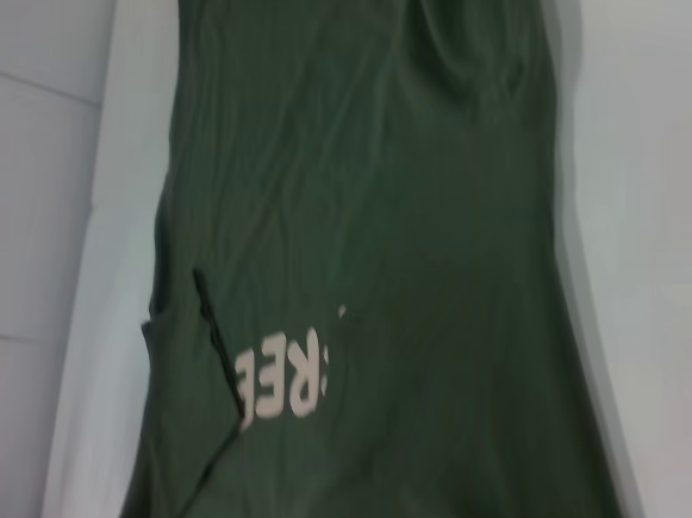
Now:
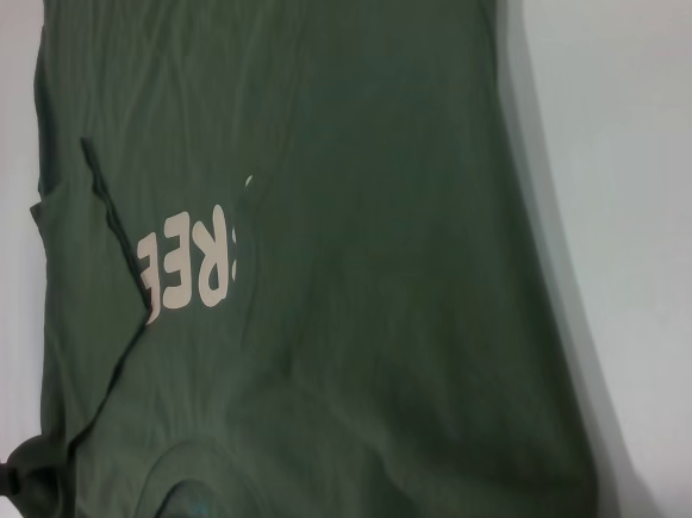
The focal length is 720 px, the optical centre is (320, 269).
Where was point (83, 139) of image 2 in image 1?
[195, 270]
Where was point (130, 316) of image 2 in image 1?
[224, 422]
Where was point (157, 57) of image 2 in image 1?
[269, 207]
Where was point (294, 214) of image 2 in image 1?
[379, 340]
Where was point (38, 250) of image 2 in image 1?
[142, 362]
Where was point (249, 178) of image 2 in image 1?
[342, 307]
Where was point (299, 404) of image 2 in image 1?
[375, 502]
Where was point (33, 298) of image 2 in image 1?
[131, 405]
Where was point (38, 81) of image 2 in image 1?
[159, 218]
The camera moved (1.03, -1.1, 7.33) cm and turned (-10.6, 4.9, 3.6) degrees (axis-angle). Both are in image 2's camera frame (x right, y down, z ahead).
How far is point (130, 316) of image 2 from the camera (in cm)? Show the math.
Match in image 1: (224, 422)
Lens distortion: small
With the camera's turn undone = (224, 422) rotated by (10.6, -4.9, -3.6) degrees = (169, 295)
Disparity in x = 169 - 130 = 39 px
Pixels from centre = 169 - 320 = -151 px
Depth = (focal length · move right - pixels from centre · move ahead) / disparity = (720 · 1.03 - (-151) · 7.33) / 39 = (741.6 - (-1106.83)) / 39 = 1848.43 / 39 = 47.4 cm
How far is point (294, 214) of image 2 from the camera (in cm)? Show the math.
Match in image 1: (379, 340)
Lens distortion: small
With the camera's turn undone = (379, 340) rotated by (10.6, -4.9, -3.6) degrees = (317, 205)
Disparity in x = 317 - 294 = 23 px
Pixels from centre = 317 - 320 = -3 px
Depth = (focal length · move right - pixels from centre · move ahead) / disparity = (720 · 1.03 - (-3) · 7.33) / 23 = (741.6 - (-21.99)) / 23 = 763.59 / 23 = 33.2 cm
